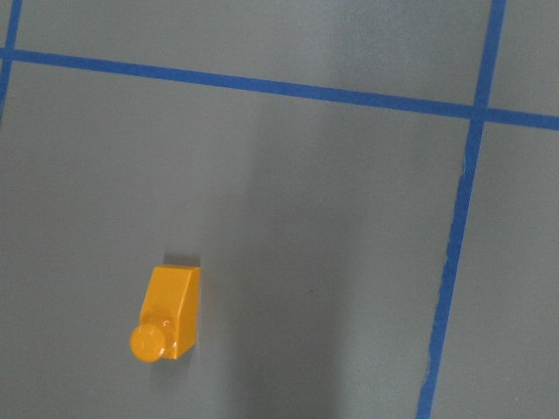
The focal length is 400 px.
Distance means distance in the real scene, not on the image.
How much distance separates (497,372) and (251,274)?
0.195 meters

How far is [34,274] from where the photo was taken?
0.354 meters

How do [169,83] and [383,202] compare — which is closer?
[383,202]

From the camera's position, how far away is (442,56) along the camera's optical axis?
302mm

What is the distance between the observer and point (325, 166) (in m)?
0.315

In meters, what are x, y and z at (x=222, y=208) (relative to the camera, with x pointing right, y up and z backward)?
(-0.047, 0.000, -0.328)

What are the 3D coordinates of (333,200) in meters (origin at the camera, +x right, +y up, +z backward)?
(0.041, 0.006, -0.314)

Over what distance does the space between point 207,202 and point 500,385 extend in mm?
260

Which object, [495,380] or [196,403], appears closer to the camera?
[495,380]

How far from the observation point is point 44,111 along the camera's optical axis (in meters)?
0.354

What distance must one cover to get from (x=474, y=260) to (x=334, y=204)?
0.361 ft

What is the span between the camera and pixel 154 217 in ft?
1.106

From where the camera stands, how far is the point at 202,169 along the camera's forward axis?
33.1cm

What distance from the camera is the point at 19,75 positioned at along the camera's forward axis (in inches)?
14.11

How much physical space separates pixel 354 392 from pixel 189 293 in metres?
0.148

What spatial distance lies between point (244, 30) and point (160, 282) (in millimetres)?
211

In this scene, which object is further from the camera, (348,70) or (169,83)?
(169,83)

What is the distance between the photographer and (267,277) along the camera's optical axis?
32.1 centimetres

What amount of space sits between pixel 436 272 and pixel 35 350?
344 millimetres

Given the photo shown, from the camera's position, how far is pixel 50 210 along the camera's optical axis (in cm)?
35.2

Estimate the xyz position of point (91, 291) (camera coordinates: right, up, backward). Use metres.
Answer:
(-0.162, -0.071, -0.345)
